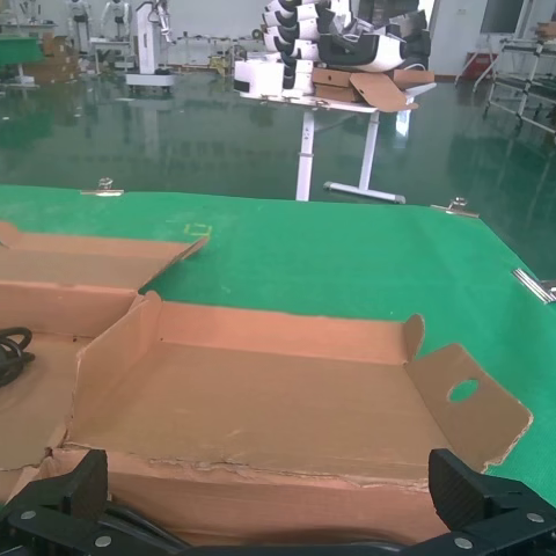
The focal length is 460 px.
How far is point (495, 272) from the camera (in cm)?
54.6
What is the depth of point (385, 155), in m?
3.147
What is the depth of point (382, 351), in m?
0.394
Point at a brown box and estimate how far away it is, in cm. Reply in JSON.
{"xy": [246, 425], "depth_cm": 31.5}
